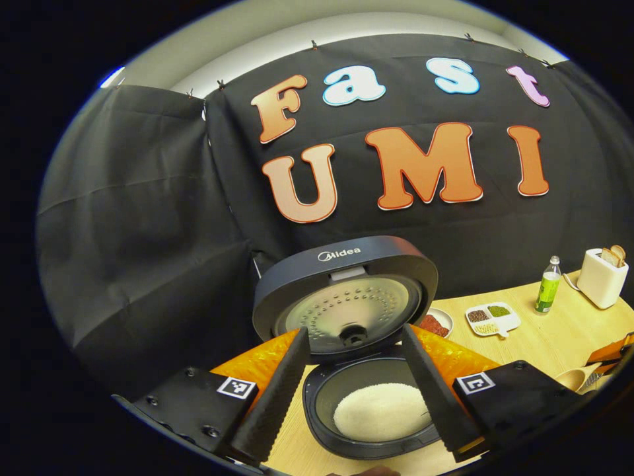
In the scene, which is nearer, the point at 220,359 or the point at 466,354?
the point at 466,354

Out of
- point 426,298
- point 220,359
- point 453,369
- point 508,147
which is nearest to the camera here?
point 453,369

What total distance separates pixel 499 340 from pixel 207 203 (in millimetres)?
1186

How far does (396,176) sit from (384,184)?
0.166 feet

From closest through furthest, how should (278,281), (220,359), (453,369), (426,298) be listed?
(453,369) < (278,281) < (426,298) < (220,359)

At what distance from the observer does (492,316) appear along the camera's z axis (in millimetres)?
413

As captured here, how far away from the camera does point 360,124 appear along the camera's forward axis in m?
0.651

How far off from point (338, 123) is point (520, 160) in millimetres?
698

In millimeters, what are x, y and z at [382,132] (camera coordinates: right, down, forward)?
(209, -415, 619)

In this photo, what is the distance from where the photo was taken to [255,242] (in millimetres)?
1022

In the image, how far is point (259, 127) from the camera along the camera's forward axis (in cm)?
83.9

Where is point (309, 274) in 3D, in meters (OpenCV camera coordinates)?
(-0.007, 0.034, 0.173)

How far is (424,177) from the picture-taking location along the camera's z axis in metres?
0.606

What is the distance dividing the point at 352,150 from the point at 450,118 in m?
0.383

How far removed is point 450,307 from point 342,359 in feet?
1.538

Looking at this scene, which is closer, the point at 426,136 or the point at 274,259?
the point at 426,136

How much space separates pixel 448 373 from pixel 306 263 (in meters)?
0.145

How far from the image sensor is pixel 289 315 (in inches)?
8.98

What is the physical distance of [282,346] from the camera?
0.121 meters

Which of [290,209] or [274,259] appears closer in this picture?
[290,209]

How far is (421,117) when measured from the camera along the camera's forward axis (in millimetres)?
550

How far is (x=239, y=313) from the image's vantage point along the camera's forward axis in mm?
886

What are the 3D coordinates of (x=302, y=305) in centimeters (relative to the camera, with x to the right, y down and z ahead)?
(-1.8, 8.5, 22.6)
